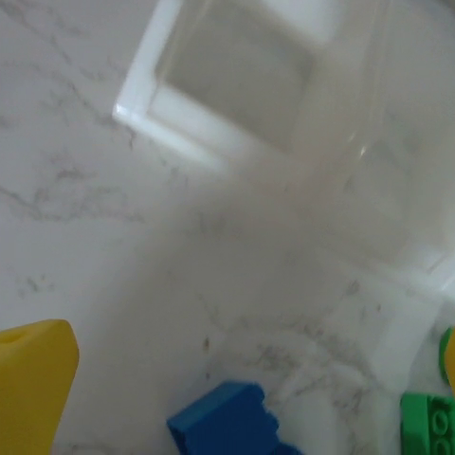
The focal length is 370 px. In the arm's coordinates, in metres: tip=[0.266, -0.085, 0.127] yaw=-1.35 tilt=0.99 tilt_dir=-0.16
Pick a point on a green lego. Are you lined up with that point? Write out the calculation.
Green lego: at (430, 431)
Where the gripper would land if lowered vertically: (151, 354)
Offset right in the picture ≈ 0.178 m
Offset up in the picture ≈ -0.043 m
Picture right, in the arm's axes = (cos(yaw), sin(yaw)) = (cos(-1.35), sin(-1.35)) = (0.219, -0.976)
Picture up, in the arm's axes = (-sin(yaw), cos(yaw)) = (0.976, 0.219)
Move = offset right * picture right + offset up * picture up = 0.178 * (0.219, -0.976) + (-0.043) * (0.976, 0.219) = (-0.003, -0.183) m
Target = tip + move = (0.266, -0.085) + (-0.003, -0.183) = (0.263, -0.268) m
Distance to move = sqrt((-0.003)^2 + (-0.183)^2) = 0.183 m
Lined up (within 0.02 m)? 0.183 >= 0.02, so no
